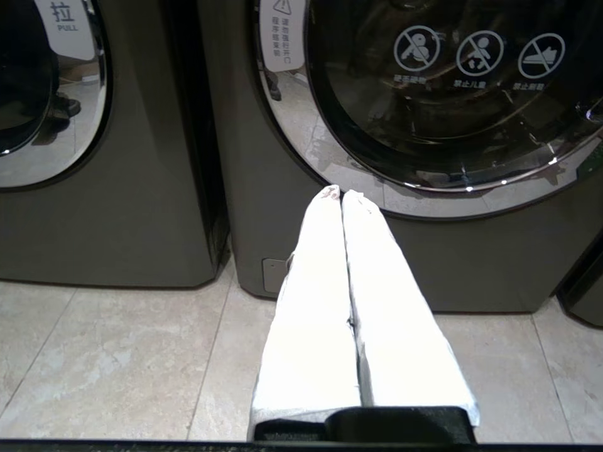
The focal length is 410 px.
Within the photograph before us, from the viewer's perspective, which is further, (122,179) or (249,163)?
(122,179)

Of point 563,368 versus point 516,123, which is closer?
point 516,123

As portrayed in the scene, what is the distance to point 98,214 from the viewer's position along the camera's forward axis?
72.7cm

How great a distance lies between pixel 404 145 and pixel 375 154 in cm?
4.3

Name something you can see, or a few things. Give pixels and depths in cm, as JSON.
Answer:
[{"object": "floor", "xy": [89, 365], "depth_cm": 78.4}]

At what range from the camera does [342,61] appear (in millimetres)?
508

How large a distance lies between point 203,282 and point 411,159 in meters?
0.541

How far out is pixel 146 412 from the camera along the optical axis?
0.727m

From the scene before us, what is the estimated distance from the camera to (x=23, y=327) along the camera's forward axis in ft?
2.743

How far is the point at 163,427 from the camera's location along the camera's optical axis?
27.89 inches

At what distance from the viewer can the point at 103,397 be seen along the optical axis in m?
0.744

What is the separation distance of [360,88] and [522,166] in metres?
0.262

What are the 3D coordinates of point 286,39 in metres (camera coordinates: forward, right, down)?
(0.479, -0.018, -0.215)

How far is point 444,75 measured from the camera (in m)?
0.509

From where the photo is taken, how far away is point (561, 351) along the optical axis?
820 millimetres

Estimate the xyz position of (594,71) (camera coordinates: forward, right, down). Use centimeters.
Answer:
(49.9, 35.7, -18.8)

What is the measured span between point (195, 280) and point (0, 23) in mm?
531

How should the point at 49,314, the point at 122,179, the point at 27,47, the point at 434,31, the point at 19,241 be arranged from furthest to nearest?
the point at 49,314 > the point at 19,241 > the point at 122,179 > the point at 27,47 > the point at 434,31
